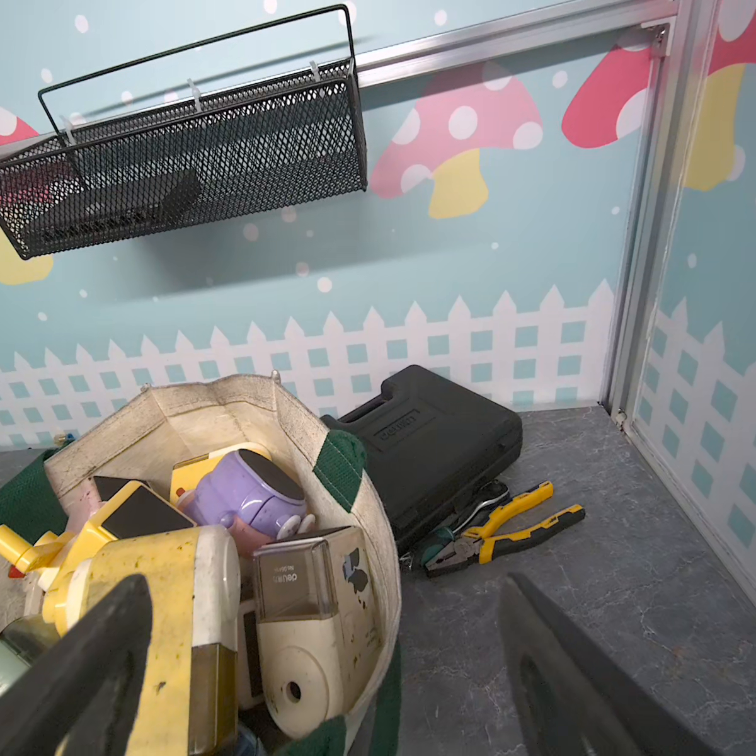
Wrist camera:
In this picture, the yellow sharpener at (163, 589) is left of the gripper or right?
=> Left.
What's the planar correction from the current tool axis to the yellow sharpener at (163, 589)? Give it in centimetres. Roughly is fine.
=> 7 centimetres left; 7 centimetres down.
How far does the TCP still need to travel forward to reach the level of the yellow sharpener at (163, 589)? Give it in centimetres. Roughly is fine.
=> 6 centimetres.
